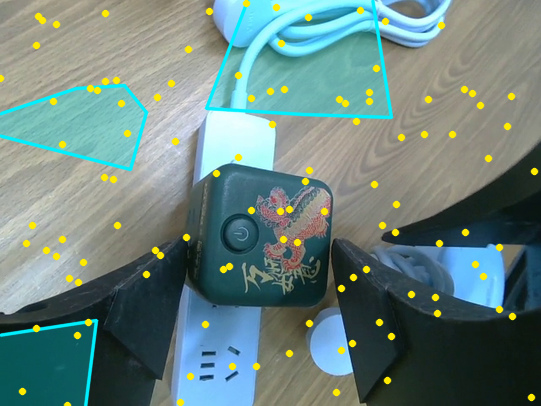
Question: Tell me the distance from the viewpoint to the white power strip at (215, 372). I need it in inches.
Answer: 7.0

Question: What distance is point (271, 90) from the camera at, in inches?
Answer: 9.3

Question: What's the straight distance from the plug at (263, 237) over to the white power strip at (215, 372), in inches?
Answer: 3.7

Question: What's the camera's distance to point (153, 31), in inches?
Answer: 8.1

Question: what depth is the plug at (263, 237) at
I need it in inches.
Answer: 5.2

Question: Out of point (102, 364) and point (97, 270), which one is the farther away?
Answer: point (97, 270)

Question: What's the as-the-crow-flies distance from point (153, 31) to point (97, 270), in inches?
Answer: 5.8

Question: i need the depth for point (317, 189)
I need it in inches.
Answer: 5.6

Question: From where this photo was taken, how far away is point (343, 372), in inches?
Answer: 7.7

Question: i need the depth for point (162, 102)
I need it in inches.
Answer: 8.0

